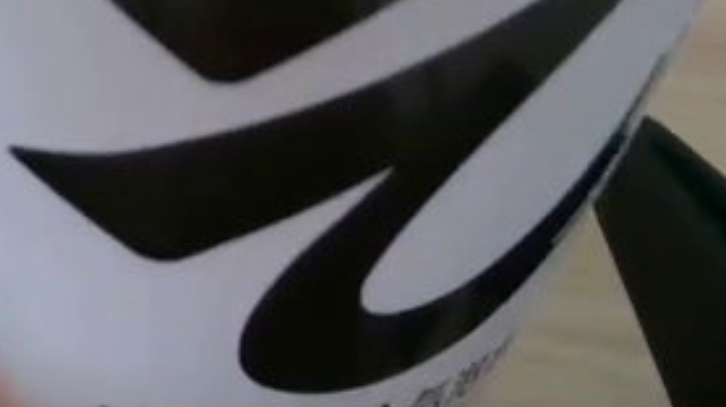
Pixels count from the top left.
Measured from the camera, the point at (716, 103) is 290 mm away.
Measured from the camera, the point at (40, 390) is 68 mm away.
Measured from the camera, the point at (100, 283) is 59 mm away.
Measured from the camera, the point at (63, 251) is 57 mm away.
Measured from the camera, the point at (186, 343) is 62 mm away.
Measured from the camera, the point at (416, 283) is 64 mm away.
